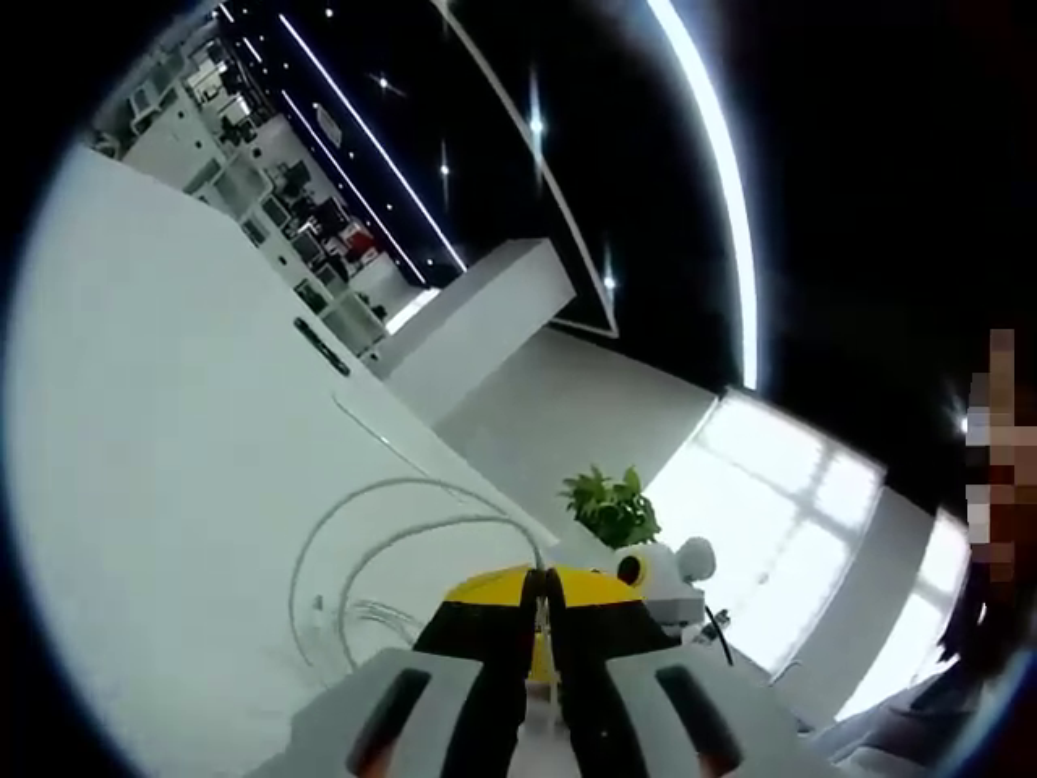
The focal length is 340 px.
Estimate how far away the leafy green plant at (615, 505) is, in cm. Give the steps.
True span ≈ 19.7 cm
Edges: (580, 523), (640, 493)
Apparent span = √((640 - 580)² + (523 - 493)²) = 67 px
Depth = focal length × true span / apparent span = 340 × 19.7 / 67 = 100.0 cm
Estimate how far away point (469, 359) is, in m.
2.81
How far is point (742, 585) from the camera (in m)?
1.65
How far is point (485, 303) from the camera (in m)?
2.70
